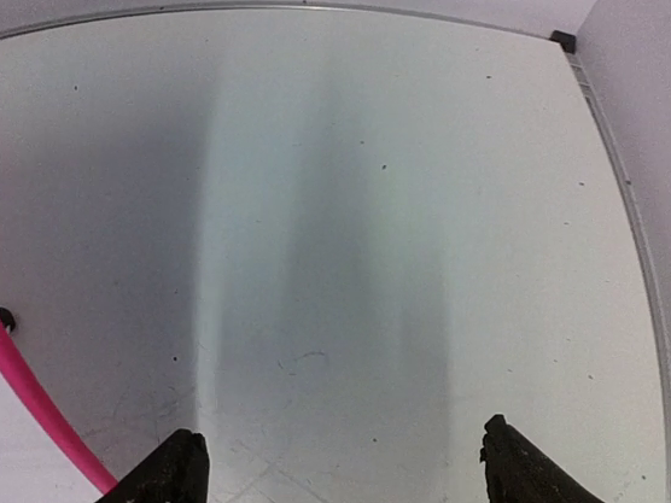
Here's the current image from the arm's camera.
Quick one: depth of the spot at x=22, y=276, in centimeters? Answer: Approx. 22.9cm.
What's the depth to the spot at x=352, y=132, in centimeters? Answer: Approx. 28.9cm.
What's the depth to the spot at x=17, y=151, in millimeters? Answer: Approx. 267mm.
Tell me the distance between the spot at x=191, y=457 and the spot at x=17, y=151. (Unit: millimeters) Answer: Approx. 319mm.
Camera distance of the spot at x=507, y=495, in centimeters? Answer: Approx. 7.7cm.
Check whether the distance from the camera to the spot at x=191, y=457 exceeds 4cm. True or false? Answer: True.
